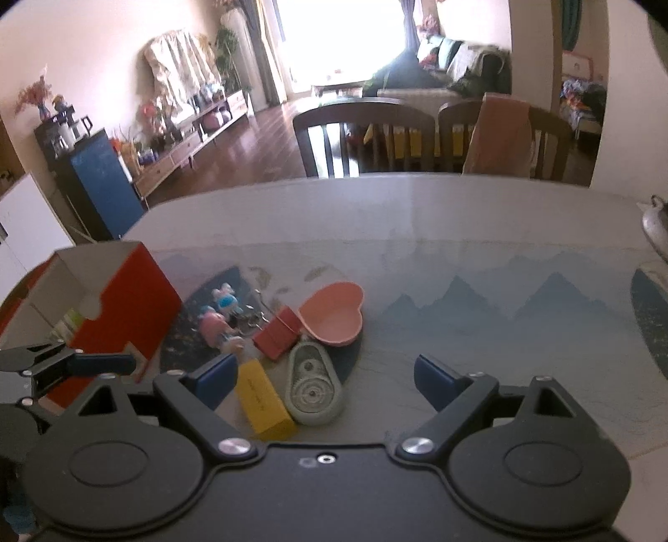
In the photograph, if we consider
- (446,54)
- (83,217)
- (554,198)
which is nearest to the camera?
(554,198)

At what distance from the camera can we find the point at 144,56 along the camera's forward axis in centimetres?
211.3

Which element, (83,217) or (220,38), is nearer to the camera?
(83,217)

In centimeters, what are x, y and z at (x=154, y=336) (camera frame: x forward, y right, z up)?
(32.9, -20.7, -6.0)

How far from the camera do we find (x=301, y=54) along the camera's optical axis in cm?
354.7

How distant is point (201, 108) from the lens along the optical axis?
304.2 centimetres

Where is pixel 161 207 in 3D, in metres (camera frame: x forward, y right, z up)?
(0.606, -0.367, 0.175)

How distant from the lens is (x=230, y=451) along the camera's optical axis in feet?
0.176

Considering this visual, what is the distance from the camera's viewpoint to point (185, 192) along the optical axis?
2449 mm

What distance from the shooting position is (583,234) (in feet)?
1.084

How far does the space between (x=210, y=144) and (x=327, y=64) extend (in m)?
2.013

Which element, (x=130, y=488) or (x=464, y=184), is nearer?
(x=130, y=488)

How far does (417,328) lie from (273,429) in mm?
162

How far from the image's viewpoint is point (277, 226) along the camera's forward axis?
453mm

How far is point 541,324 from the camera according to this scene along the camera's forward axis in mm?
262

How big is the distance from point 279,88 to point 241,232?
449.3 cm

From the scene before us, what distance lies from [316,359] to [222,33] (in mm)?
4596
